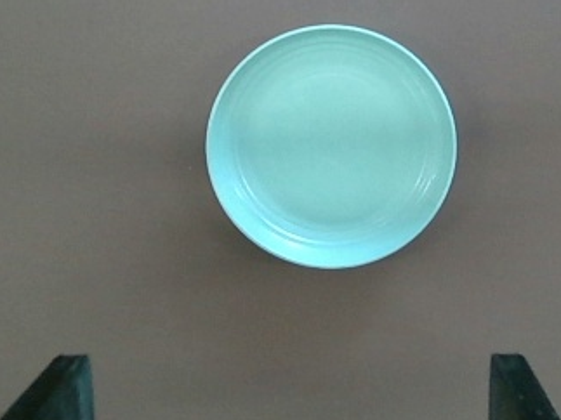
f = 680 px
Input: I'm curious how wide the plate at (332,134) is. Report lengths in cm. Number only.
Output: 19.6
